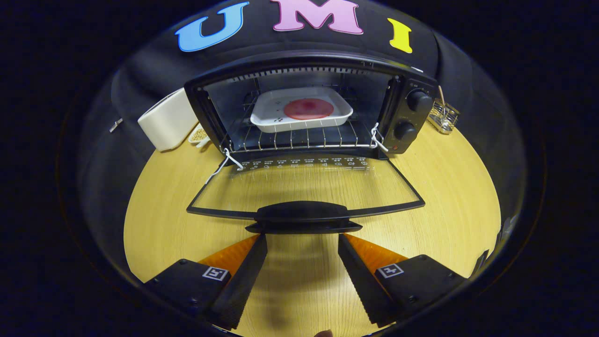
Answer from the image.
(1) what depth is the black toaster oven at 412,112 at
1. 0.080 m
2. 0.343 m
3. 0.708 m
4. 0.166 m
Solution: 4. 0.166 m
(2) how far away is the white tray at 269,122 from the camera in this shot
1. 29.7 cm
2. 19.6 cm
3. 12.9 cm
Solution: 2. 19.6 cm
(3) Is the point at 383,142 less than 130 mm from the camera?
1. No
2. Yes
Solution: 1. No
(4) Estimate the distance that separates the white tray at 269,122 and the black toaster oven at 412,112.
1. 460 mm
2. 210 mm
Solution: 2. 210 mm
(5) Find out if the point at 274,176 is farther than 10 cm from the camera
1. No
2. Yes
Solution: 2. Yes
